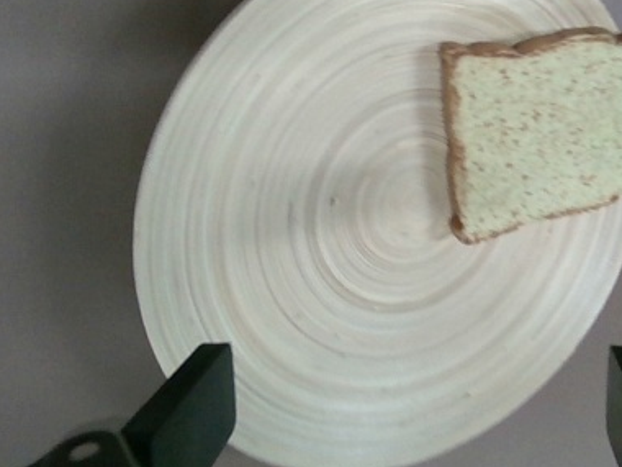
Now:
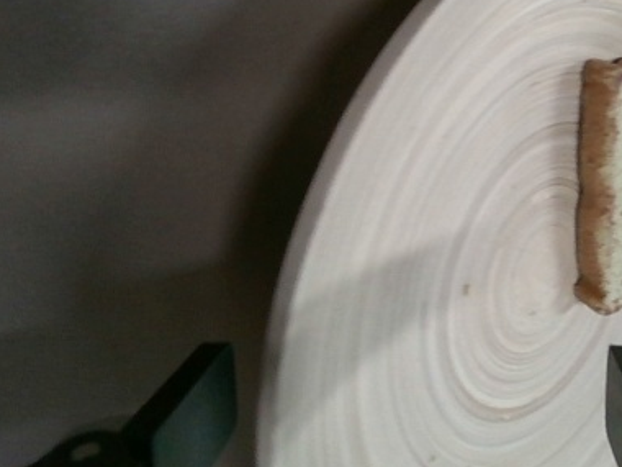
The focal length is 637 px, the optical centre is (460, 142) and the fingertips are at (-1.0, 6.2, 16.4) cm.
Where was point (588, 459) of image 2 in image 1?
[459, 362]
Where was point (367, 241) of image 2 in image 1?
[222, 151]
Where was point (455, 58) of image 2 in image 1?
[290, 32]
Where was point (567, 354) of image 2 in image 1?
[443, 274]
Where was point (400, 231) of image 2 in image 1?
[258, 149]
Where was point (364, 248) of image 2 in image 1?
[219, 155]
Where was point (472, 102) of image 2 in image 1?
[321, 65]
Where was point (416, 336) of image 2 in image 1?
[283, 226]
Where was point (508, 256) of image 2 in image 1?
[376, 184]
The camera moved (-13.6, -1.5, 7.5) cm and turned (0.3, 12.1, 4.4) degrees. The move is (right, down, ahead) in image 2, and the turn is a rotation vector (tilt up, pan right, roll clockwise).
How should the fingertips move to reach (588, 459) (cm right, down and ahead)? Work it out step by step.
In image 1: (459, 362)
Lens distortion: small
Corrected for the turn = (459, 362) rotated by (-0.3, -12.1, -4.4) degrees = (340, 375)
Shift in x = 340 - 588 = -248 px
Pixels from centre = 340 - 460 = -120 px
Depth = (focal length · move right - pixels from centre · move ahead) / shift = (637 · (-13.6) - (-120) · 7.5) / (-248) = (-8663.2 - (-900)) / (-248) = -7763.2 / (-248) = 31.3 cm
Right of the camera ≈ 6.4 cm
Down from the camera ≈ 15.7 cm
Offset = (right, down, depth) - fingertips = (6.4, 15.7, 31.3) - (-1.0, 6.2, 16.4) = (7.4, 9.5, 14.9) cm
If I closed now, would that point be between the fingertips? no
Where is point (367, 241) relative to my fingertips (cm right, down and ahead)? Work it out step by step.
In image 1: (222, 151)
Lens distortion: small
Corrected for the turn = (222, 151) rotated by (-0.3, -12.1, -4.4) degrees = (55, 181)
Shift in x = 55 - 367 = -312 px
Pixels from centre = 55 - 460 = -405 px
Depth = (focal length · move right - pixels from centre · move ahead) / shift = (637 · (-13.6) - (-405) · 7.5) / (-312) = (-8663.2 - (-3037.5)) / (-312) = -5625.7 / (-312) = 18.0 cm
Right of the camera = (x - centre x) · depth / focal length = (367 - 460) · 18.0 / 637 = -2.6 cm
Down from the camera = (y - centre y) · depth / focal length = (241 - 142) · 18.0 / 637 = 2.8 cm
Offset = (right, down, depth) - fingertips = (-2.6, 2.8, 18.0) - (-1.0, 6.2, 16.4) = (-1.6, -3.4, 1.6) cm
If I closed now, would that point be between the fingertips? no
